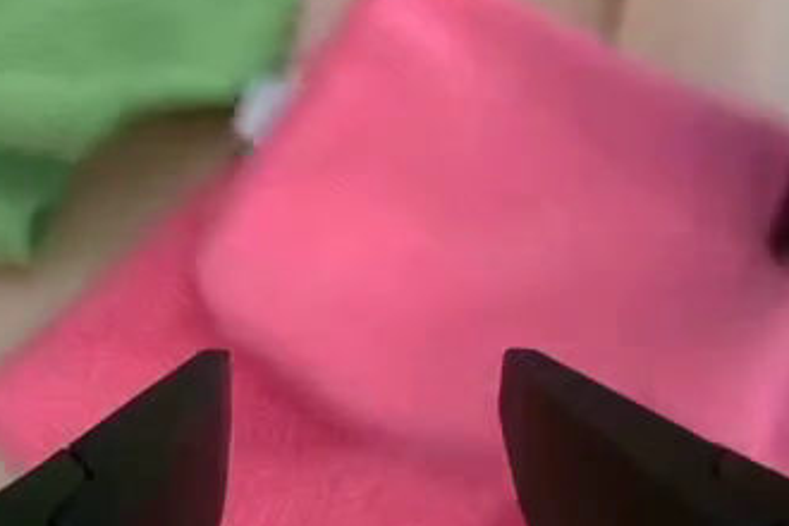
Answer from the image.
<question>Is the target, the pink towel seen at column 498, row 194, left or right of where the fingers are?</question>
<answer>right</answer>
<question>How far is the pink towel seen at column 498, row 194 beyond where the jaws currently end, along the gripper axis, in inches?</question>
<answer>3.4</answer>
